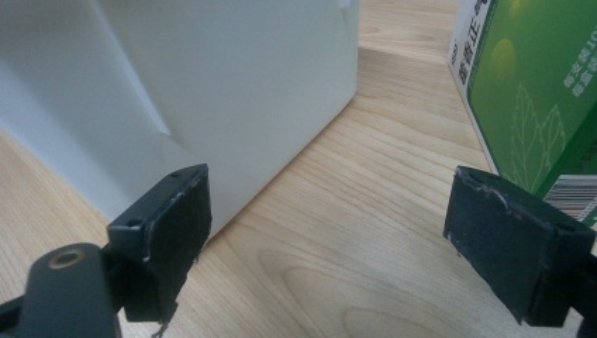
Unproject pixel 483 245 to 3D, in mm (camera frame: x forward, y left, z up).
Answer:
(79, -48, -20)

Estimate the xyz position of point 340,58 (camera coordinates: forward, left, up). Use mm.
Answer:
(168, -23, 61)

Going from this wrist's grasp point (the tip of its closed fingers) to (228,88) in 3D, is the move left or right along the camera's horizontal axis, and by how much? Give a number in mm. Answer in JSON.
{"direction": "left", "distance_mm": 34}

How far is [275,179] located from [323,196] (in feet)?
0.095

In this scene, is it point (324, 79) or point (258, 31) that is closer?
point (258, 31)

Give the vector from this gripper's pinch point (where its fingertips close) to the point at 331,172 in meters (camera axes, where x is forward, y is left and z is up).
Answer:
(0.054, -0.009, 0.004)

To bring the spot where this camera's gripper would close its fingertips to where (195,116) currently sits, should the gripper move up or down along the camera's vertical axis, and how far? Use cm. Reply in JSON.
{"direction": "up", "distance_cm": 2.5}

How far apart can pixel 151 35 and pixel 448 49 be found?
22.7 centimetres

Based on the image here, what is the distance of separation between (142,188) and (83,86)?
0.032 metres

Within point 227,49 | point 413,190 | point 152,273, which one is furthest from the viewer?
point 413,190

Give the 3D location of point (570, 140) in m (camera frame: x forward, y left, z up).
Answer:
(0.097, -0.087, 0.009)

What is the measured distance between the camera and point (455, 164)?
0.524ft

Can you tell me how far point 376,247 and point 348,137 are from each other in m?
0.073

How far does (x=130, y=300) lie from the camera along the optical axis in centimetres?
6.5

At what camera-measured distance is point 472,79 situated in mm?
176

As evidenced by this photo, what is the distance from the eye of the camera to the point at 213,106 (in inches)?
4.35

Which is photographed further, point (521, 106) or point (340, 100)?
point (340, 100)

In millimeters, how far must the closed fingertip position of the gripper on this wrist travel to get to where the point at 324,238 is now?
38

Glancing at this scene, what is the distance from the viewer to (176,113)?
0.326 ft

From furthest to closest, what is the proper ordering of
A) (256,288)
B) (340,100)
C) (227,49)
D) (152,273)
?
(340,100), (256,288), (227,49), (152,273)

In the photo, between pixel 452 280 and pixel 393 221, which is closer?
pixel 452 280

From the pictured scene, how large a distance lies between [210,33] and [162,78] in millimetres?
22

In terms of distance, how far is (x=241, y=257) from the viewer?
0.456 feet

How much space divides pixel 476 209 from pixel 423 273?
53mm

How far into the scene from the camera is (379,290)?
0.121 m

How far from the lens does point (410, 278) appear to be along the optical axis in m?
0.123

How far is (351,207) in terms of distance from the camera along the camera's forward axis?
0.150m
